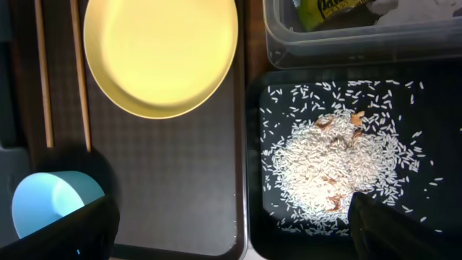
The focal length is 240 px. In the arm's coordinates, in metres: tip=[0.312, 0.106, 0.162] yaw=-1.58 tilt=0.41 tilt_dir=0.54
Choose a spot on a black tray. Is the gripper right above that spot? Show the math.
Black tray: at (434, 116)
Going straight down, the gripper lands at: (264, 148)
Gap right in the image ~ 0.161 m
Gap up in the image ~ 0.037 m
Image right, in the arm's axes = (cos(yaw), sin(yaw)) = (cos(-1.58), sin(-1.58)) = (-0.009, -1.000)
Image up, in the arm's axes = (-sin(yaw), cos(yaw)) = (1.000, -0.009)
Move = gap right * image right + gap up * image up = 0.161 * (-0.009, -1.000) + 0.037 * (1.000, -0.009) = (0.036, -0.161) m
Goal = tip + move = (0.312, 0.106) + (0.036, -0.161) = (0.348, -0.055) m
Distance to move = sqrt(0.036**2 + (-0.161)**2) = 0.165 m
Lined up (within 0.02 m)? 0.165 >= 0.02, so no
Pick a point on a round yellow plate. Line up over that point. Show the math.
Round yellow plate: at (159, 43)
Going straight down, the gripper lands at: (264, 148)
Gap right in the image ~ -0.123 m
Gap up in the image ~ 0.121 m
Image right, in the arm's axes = (cos(yaw), sin(yaw)) = (cos(-1.58), sin(-1.58)) = (-0.009, -1.000)
Image up, in the arm's axes = (-sin(yaw), cos(yaw)) = (1.000, -0.009)
Move = gap right * image right + gap up * image up = -0.123 * (-0.009, -1.000) + 0.121 * (1.000, -0.009) = (0.122, 0.122) m
Goal = tip + move = (0.312, 0.106) + (0.122, 0.122) = (0.434, 0.228) m
Distance to move = sqrt(0.122**2 + 0.122**2) = 0.173 m
Lined up to begin with (within 0.02 m)? 0.173 >= 0.02, so no
